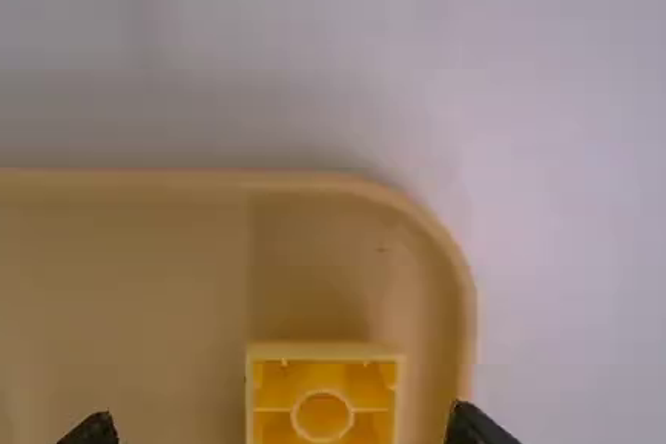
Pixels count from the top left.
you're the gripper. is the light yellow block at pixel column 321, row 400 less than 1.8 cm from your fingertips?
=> no
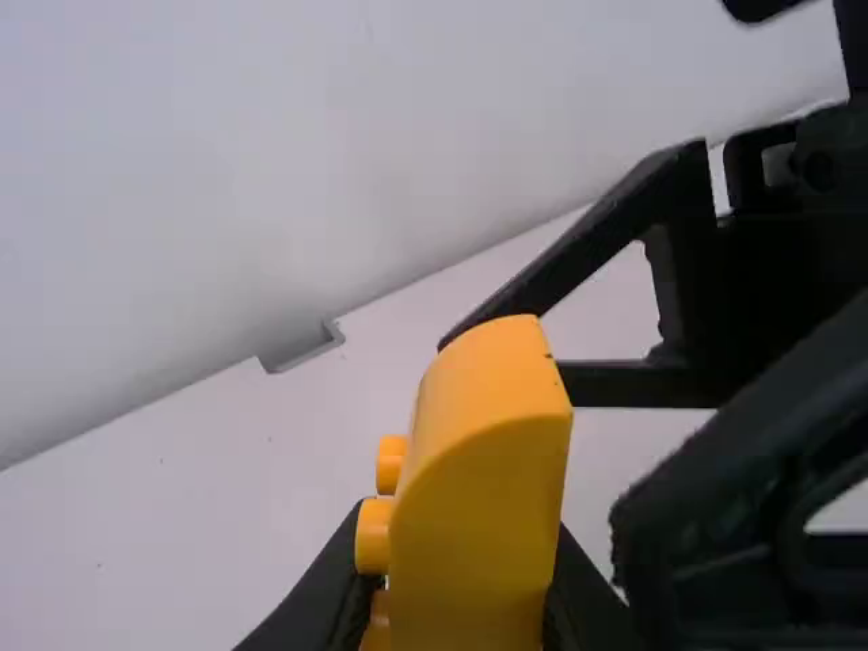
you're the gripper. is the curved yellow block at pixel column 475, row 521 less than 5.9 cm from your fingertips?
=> yes
